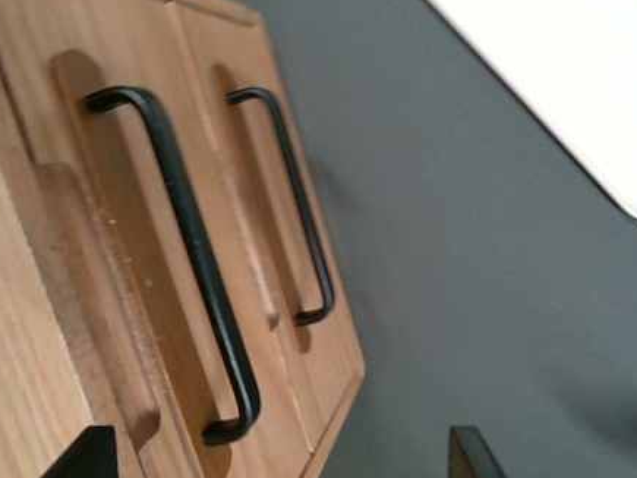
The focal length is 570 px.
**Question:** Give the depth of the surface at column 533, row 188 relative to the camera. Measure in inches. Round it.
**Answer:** Depth: 19 in.

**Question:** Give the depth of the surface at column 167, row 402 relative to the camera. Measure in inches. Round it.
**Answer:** Depth: 10 in.

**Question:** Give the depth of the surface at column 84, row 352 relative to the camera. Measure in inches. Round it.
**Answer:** Depth: 8 in.

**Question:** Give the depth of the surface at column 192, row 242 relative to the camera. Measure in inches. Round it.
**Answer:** Depth: 9 in.

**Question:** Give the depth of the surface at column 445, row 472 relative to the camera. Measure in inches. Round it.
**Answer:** Depth: 22 in.

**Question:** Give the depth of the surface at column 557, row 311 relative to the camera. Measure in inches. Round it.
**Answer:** Depth: 19 in.

